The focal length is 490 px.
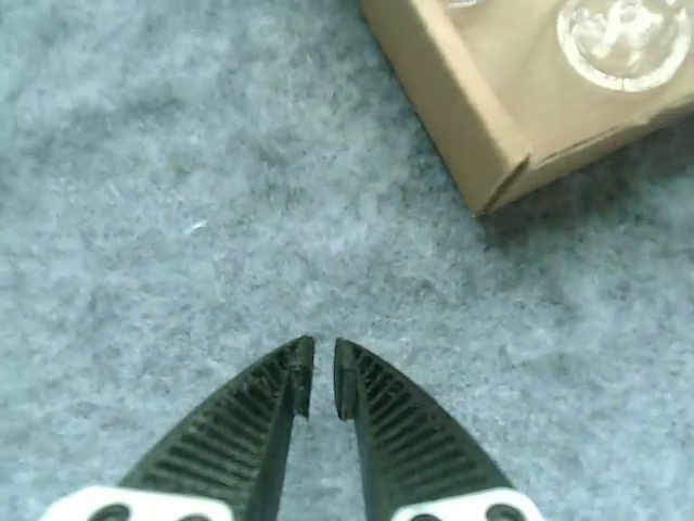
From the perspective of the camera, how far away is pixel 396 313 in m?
0.138

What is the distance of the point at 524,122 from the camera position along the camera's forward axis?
146 millimetres

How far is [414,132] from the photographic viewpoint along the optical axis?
0.481 ft

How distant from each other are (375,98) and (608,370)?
102mm

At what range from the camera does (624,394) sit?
0.434 feet

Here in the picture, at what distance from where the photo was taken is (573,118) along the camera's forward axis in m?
0.145

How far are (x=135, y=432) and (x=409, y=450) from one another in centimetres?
8.7

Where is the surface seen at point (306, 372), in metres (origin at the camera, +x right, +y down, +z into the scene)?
(-0.012, 0.026, 0.111)

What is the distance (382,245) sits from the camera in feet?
0.464

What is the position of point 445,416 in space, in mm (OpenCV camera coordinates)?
(17, 31, 98)

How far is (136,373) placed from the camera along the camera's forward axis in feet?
0.456

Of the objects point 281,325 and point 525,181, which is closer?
point 525,181

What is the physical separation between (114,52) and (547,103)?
135 mm

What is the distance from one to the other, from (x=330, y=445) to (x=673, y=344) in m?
0.098

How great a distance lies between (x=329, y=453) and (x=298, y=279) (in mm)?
48

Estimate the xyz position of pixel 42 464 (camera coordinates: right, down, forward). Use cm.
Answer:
(-8.8, 5.7, 13.6)

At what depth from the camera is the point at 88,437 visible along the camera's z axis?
0.449 ft

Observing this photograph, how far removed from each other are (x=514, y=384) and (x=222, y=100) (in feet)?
0.392

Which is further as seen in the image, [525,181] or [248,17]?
[248,17]

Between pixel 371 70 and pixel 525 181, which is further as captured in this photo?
pixel 371 70

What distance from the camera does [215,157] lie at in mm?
148
